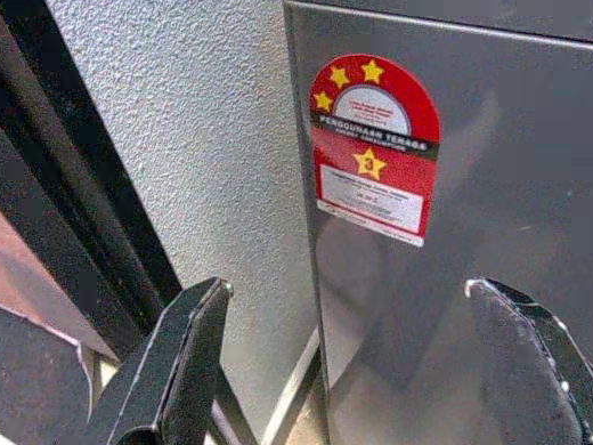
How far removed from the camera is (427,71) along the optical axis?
22.5 cm

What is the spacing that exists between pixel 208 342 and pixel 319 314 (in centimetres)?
38.9

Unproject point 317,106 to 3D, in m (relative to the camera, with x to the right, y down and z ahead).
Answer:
(0.013, -0.070, 0.284)

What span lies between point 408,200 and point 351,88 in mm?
75

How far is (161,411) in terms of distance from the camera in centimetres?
7.0

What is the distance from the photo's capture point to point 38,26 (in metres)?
0.264

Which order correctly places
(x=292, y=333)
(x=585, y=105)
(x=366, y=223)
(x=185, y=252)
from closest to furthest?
(x=585, y=105)
(x=366, y=223)
(x=185, y=252)
(x=292, y=333)

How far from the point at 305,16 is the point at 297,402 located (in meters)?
0.652

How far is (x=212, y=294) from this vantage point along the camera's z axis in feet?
0.333

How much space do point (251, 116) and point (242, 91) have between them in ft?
0.096

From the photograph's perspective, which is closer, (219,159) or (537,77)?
(537,77)

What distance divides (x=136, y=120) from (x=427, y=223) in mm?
222

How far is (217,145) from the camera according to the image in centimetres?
43.5

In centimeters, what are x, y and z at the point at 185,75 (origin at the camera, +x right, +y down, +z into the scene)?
(-8.8, -11.6, 37.6)

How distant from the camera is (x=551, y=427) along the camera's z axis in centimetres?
7.2

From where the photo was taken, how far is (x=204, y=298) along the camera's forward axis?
0.098 metres

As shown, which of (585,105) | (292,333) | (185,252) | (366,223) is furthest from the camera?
(292,333)

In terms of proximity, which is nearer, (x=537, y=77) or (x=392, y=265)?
(x=537, y=77)

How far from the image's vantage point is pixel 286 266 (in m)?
0.623

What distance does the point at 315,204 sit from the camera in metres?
0.347

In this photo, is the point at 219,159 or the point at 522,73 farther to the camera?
the point at 219,159

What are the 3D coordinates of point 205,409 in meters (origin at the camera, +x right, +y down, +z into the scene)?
(-0.017, 0.036, 0.089)

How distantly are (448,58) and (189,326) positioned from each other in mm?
185
